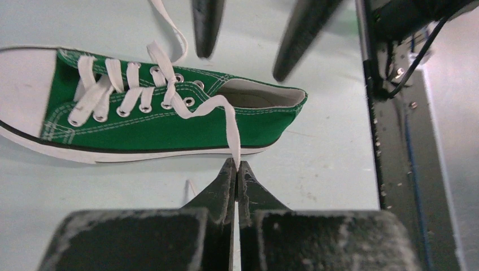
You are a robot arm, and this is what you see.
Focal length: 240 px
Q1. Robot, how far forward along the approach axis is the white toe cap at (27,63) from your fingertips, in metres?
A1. 0.07 m

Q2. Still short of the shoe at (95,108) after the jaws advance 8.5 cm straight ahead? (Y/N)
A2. N

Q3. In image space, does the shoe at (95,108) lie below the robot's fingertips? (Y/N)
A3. N

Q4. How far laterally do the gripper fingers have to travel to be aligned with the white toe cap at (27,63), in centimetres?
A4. 16 cm to the left

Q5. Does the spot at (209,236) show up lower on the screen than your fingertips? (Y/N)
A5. Y

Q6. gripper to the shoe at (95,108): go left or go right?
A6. left

